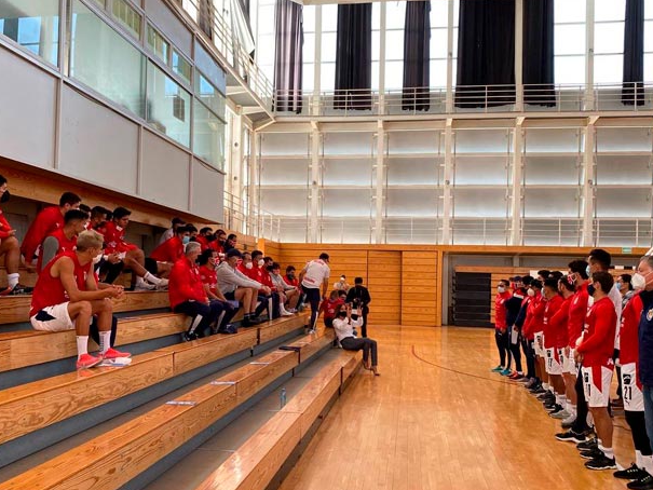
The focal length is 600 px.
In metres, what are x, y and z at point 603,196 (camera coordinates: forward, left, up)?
(19.29, -8.70, 1.49)

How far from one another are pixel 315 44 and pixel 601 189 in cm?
1031

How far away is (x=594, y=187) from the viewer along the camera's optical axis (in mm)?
19049

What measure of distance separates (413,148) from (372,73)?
2.85 m

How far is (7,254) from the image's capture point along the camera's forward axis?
187 inches

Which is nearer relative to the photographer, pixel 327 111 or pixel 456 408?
pixel 456 408

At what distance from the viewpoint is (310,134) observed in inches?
805

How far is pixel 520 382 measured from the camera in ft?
27.4

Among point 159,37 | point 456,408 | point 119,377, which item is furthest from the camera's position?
point 159,37

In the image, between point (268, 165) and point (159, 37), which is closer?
point (159, 37)

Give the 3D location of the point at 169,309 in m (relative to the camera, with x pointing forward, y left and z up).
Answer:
(6.70, 1.77, -0.73)

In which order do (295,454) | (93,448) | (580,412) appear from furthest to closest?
(580,412) → (295,454) → (93,448)

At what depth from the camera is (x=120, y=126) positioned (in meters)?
6.90

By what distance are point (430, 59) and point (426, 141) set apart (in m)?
2.66

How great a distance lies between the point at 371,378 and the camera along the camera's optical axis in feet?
28.1

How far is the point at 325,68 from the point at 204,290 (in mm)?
15753

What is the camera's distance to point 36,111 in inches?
213

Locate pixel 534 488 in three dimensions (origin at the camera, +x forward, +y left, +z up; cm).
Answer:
(403, -140, -164)

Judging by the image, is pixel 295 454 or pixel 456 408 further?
pixel 456 408

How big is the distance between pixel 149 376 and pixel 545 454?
3206mm

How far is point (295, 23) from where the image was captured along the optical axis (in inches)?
793

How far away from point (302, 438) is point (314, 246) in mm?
14272

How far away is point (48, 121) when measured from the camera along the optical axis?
560 centimetres
